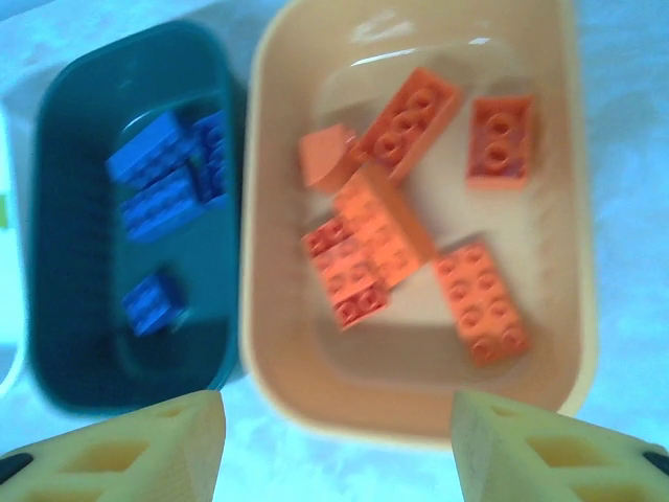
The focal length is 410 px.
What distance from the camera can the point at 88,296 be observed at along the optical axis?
30.8cm

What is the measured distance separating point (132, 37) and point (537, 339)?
0.317 m

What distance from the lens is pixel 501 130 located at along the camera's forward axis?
228 millimetres

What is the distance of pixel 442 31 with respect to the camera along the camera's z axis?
0.826 ft

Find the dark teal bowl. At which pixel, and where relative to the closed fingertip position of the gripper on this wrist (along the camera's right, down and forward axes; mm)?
[63, 314], offset (-193, 6, 195)

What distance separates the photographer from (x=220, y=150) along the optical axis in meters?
0.290

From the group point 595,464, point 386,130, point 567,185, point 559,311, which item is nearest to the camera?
point 595,464

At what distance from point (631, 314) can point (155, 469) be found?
0.239 meters

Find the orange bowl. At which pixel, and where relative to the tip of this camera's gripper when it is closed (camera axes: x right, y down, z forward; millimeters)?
(248, 293), offset (-46, -16, 122)

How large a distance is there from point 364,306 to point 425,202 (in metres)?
0.076

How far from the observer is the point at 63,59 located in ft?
1.299

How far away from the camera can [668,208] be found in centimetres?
21.5

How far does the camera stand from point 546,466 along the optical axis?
6.0 centimetres

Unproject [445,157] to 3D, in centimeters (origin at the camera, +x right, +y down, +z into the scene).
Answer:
(6.9, -6.1, 25.4)

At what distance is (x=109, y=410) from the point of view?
244 mm

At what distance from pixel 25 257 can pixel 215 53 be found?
19.2 centimetres

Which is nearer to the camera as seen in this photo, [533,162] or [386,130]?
[533,162]

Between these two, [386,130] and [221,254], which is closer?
[386,130]

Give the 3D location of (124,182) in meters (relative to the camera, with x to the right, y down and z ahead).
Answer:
(-0.161, -0.056, 0.314)
